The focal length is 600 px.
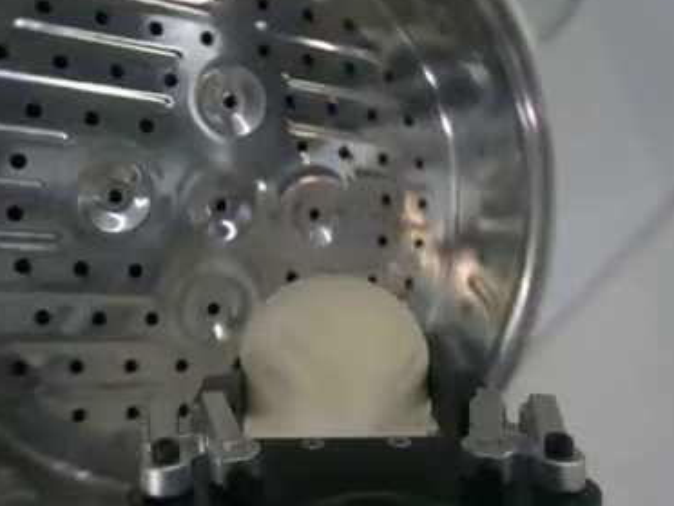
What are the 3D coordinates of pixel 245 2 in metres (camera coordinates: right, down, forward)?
(-0.046, -0.125, 0.295)

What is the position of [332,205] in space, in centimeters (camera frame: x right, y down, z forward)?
(-0.3, -2.5, 32.0)

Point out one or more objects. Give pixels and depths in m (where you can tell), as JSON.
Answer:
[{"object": "perforated tray", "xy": [165, 191], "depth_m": 0.282}, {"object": "baozi", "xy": [334, 354]}]

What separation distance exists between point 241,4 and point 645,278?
49.1 cm

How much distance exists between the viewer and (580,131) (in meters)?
0.60

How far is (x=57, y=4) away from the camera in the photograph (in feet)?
0.84

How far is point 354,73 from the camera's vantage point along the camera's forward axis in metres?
0.32

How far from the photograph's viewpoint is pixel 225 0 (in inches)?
11.41

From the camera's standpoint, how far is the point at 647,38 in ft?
2.07

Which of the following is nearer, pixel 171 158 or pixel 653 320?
pixel 171 158

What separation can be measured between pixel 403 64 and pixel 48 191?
19.7cm

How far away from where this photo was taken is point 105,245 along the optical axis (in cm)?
27.2

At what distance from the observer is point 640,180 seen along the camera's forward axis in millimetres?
640

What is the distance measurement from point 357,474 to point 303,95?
0.21 metres

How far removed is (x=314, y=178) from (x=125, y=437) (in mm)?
161

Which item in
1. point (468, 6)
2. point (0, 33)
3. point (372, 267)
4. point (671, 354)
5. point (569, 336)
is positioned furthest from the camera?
point (569, 336)

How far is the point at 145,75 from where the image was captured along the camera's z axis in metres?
0.28

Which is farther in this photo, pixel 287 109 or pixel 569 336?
pixel 569 336
